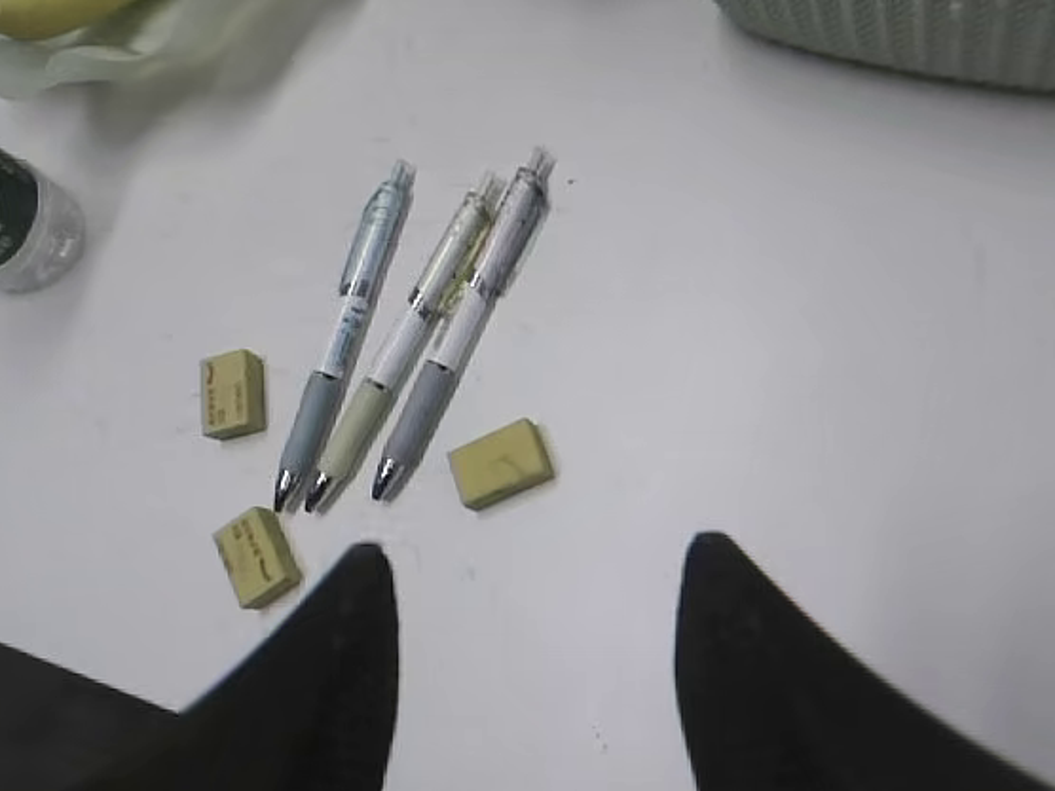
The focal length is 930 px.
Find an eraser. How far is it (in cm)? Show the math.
Location: (507, 463)
Edges: (455, 485), (543, 446)
Apparent size = √((543 - 455)² + (485 - 446)²) = 96 px
Actual size ≈ 3.3 cm
Depth = focal length × actual size / apparent size = 930 × 3.3 / 96 = 32.0 cm
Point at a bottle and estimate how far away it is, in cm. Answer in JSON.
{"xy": [8, 226], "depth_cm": 37.8}
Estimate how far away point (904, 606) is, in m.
0.268
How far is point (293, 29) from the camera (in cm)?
40.2
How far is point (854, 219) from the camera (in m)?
0.303
